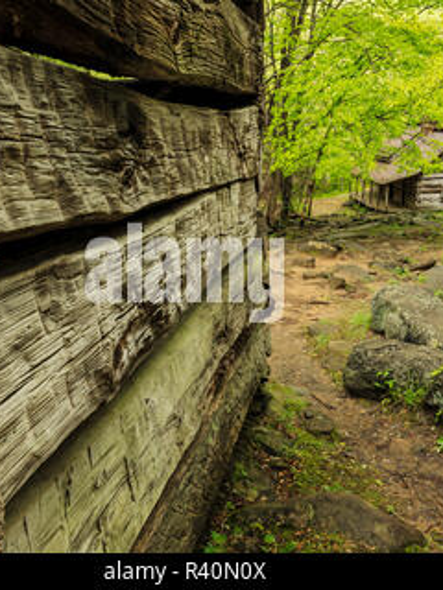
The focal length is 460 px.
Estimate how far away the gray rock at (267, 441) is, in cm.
425.4
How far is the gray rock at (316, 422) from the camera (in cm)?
477.7
